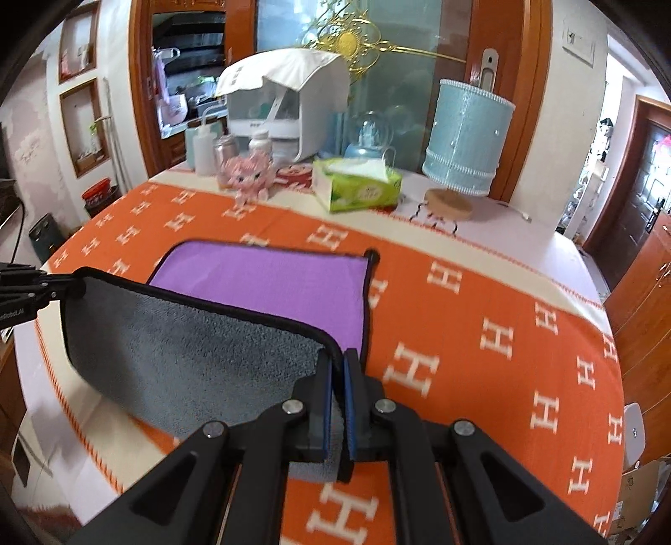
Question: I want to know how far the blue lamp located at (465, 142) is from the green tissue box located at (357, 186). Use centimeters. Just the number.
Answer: 19.4

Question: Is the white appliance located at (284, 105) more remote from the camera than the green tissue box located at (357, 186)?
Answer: yes

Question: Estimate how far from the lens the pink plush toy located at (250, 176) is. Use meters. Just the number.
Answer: 0.397

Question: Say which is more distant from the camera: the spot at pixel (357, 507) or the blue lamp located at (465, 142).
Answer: blue lamp located at (465, 142)

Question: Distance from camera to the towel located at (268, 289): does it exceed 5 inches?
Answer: yes

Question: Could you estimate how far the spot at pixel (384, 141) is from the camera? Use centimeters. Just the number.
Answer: 46.5

